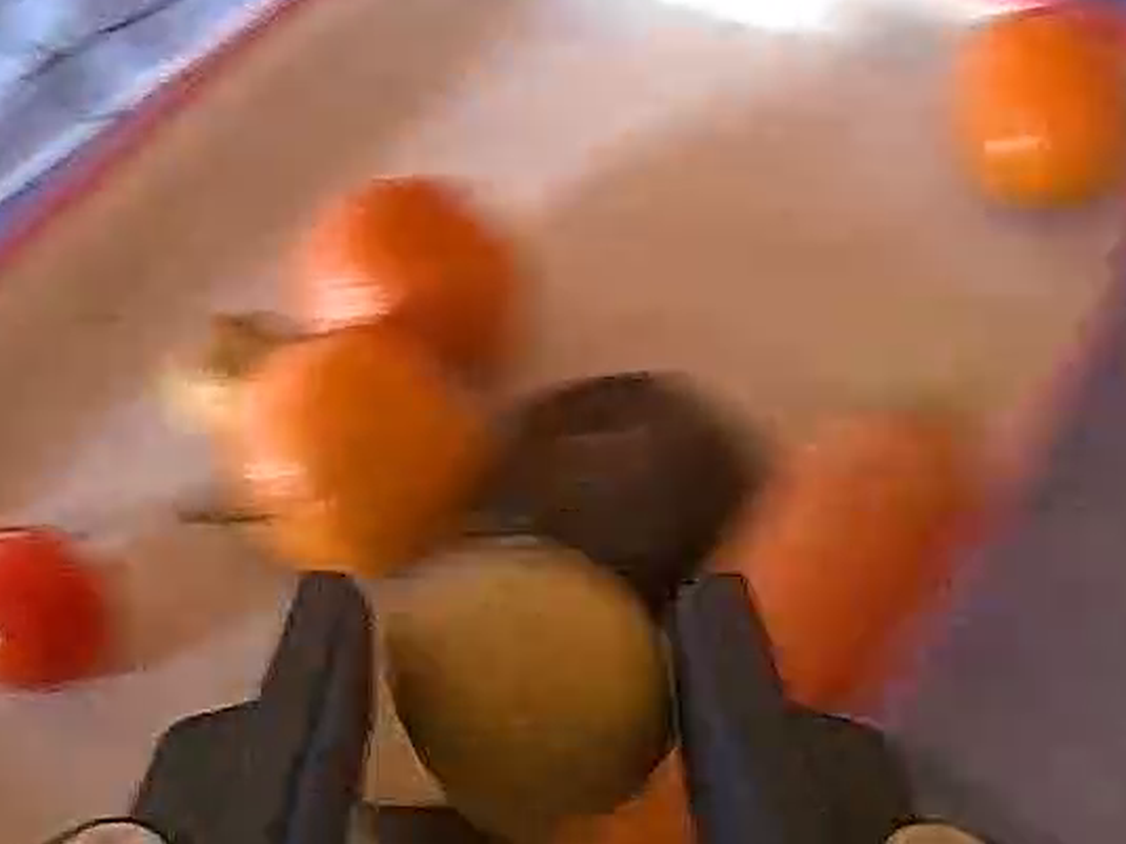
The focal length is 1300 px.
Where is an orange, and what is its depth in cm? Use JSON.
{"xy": [1044, 99], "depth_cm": 22.6}
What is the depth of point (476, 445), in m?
0.20
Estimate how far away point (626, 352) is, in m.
0.24
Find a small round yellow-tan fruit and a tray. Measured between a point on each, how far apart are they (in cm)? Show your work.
Small round yellow-tan fruit: pixel (518, 651), depth ≈ 10.8 cm
Tray: pixel (680, 91), depth ≈ 28.5 cm
Gap across the image ≈ 8.0 cm
Depth gap = 28.5 − 10.8 = 17.7 cm
Distance = √(gap across the image² + depth gap²) = √(8.0² + 17.7²) = 19.4 cm
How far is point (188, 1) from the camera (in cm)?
37.2
